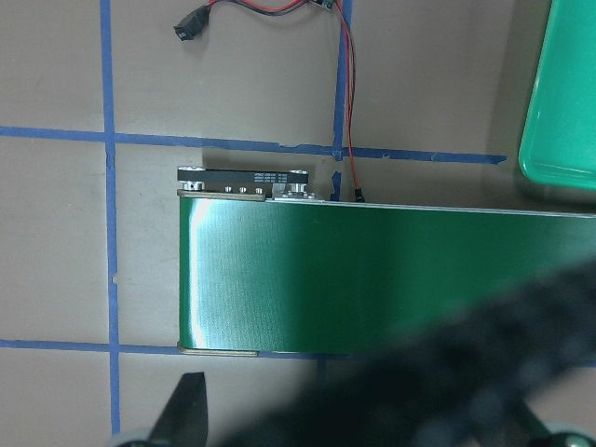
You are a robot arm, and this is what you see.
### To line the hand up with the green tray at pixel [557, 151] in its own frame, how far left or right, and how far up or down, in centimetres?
26.9 cm right, then 10.5 cm up.

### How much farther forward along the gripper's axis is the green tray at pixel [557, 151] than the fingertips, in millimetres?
323 mm.

